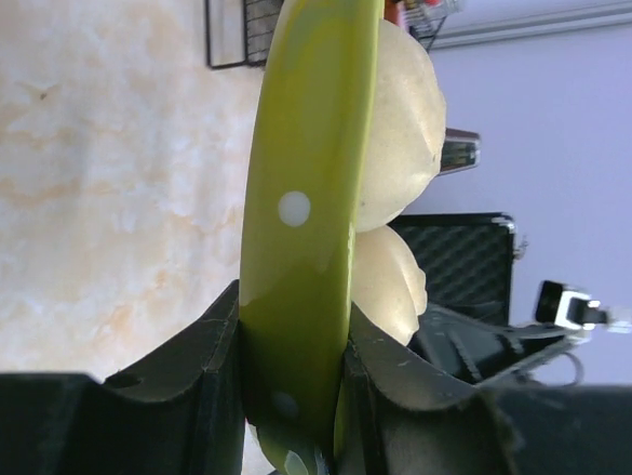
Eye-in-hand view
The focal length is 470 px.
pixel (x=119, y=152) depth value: 31.3 cm
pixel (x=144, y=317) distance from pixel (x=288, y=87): 28.8 cm
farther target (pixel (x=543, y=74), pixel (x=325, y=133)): pixel (x=543, y=74)
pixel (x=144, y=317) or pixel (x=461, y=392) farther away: pixel (x=144, y=317)
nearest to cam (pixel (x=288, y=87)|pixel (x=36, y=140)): pixel (x=288, y=87)
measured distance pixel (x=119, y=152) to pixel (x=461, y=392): 30.2 cm
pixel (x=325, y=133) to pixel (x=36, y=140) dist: 23.0 cm
